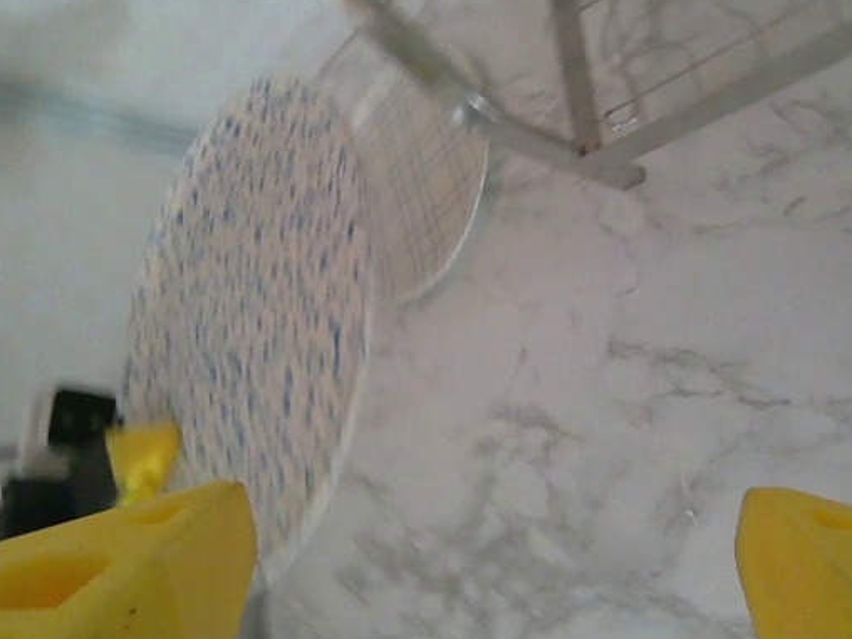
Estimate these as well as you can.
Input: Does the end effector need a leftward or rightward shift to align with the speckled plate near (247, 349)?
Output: My answer: left.
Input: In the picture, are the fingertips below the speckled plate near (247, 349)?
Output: Yes.
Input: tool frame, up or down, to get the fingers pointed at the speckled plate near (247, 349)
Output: It's down.
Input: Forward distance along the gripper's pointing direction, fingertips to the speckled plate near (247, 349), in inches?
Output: Roughly 7.9 inches ahead of the tips.
